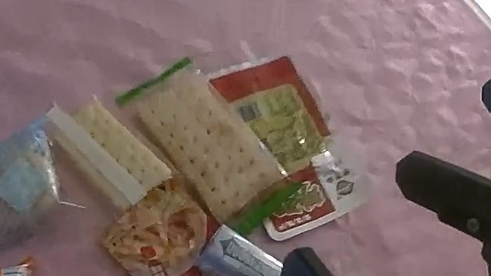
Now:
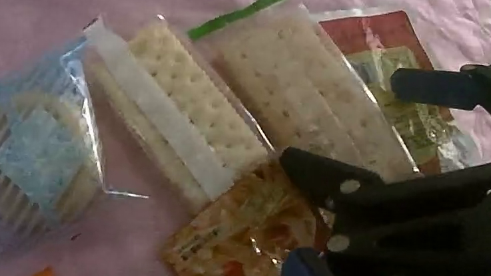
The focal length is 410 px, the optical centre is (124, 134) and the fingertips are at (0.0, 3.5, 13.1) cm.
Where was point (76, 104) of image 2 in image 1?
[40, 153]
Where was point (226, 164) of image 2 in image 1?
[141, 182]
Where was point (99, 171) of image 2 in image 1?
[55, 191]
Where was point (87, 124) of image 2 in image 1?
[47, 164]
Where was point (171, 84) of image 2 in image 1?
[103, 137]
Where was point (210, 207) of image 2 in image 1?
[129, 210]
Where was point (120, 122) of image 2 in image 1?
[72, 163]
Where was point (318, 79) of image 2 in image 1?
[206, 122]
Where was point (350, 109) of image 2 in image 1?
[231, 140]
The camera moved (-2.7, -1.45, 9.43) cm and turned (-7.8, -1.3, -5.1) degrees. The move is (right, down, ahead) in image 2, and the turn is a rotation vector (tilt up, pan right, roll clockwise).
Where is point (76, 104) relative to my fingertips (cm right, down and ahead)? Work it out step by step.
In image 1: (40, 153)
Lens distortion: small
Without the rotation = (40, 153) rotated by (7.8, 1.3, 5.1) degrees = (50, 90)
Disparity in x = 50 - 76 = -26 px
Pixels from centre = 50 - 124 = -74 px
Depth = (focal length * move right - pixels from centre * move ahead) / disparity = (410 * (-2.7) - (-74) * 9.43) / (-26) = (-1107 - (-697.82)) / (-26) = -409.18 / (-26) = 15.7 cm
Right of the camera = (x - centre x) * depth / focal length = (76 - 124) * 15.7 / 410 = -1.8 cm
Down from the camera = (y - centre y) * depth / focal length = (104 - 134) * 15.7 / 410 = -1.1 cm
Offset = (right, down, depth) - fingertips = (-1.8, -1.1, 15.7) - (0.0, 3.5, 13.1) = (-1.8, -4.6, 2.6) cm
Would closing now pinch that exact spot? no
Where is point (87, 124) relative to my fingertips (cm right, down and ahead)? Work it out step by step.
In image 1: (47, 164)
Lens distortion: small
Without the rotation = (47, 164) rotated by (7.8, 1.3, 5.1) degrees = (57, 102)
Disparity in x = 57 - 87 = -30 px
Pixels from centre = 57 - 124 = -67 px
Depth = (focal length * move right - pixels from centre * move ahead) / disparity = (410 * (-2.7) - (-67) * 9.43) / (-30) = (-1107 - (-631.81)) / (-30) = -475.19 / (-30) = 15.8 cm
Right of the camera = (x - centre x) * depth / focal length = (87 - 124) * 15.8 / 410 = -1.4 cm
Down from the camera = (y - centre y) * depth / focal length = (124 - 134) * 15.8 / 410 = -0.4 cm
Offset = (right, down, depth) - fingertips = (-1.4, -0.4, 15.8) - (0.0, 3.5, 13.1) = (-1.4, -3.9, 2.7) cm
Would closing now pinch that exact spot? no
